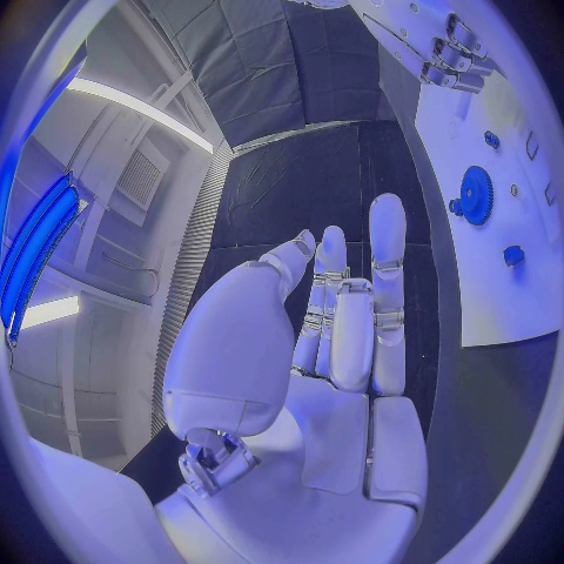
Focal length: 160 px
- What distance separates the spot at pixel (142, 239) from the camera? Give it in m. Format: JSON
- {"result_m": 1.529}
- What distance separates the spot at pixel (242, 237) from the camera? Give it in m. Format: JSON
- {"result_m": 0.952}
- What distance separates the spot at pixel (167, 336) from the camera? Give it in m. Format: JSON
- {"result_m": 1.174}
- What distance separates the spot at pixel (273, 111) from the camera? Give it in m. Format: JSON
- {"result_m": 0.861}
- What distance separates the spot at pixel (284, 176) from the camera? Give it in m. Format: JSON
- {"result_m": 0.926}
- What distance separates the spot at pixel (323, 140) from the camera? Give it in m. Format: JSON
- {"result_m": 0.880}
